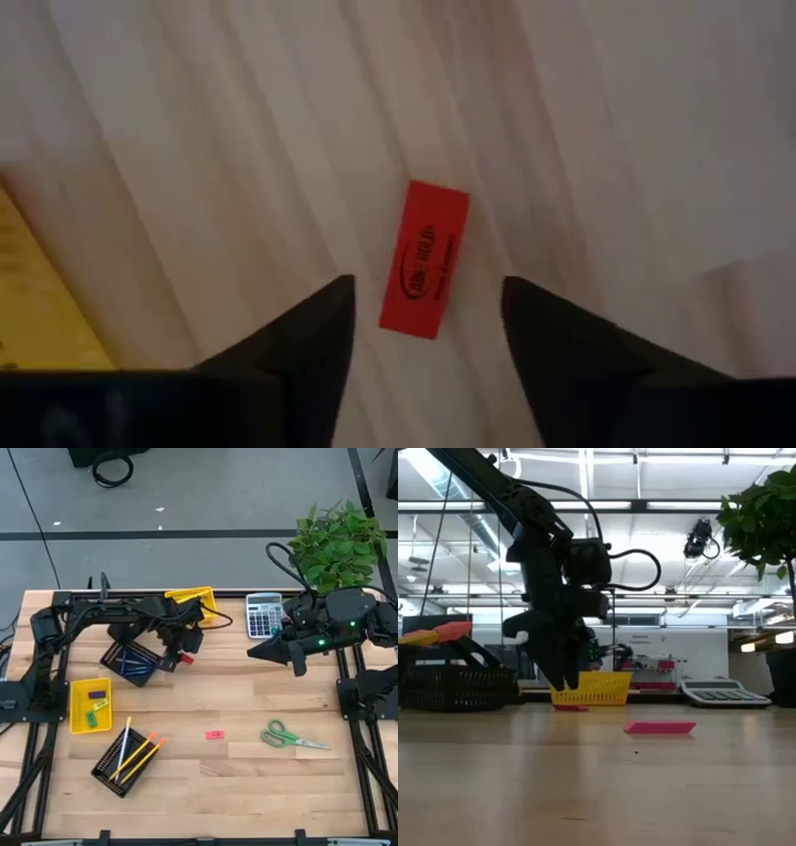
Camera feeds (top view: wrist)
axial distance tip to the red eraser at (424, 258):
22 mm
